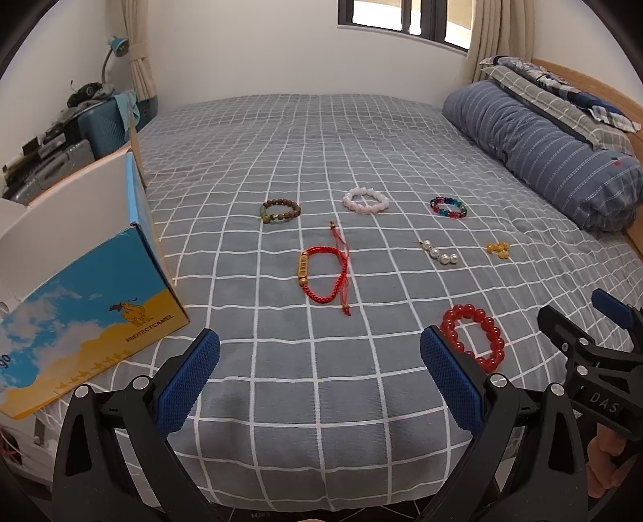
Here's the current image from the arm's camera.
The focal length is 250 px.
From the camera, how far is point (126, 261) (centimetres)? Roughly 13.3 cm.
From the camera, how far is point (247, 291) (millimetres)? About 236 mm from the camera.
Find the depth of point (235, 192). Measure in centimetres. 37.4 cm, roughly.
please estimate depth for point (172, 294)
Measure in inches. It's roughly 7.0 in from the lens.
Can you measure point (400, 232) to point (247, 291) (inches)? 7.9 in
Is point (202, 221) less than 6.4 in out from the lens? Nope
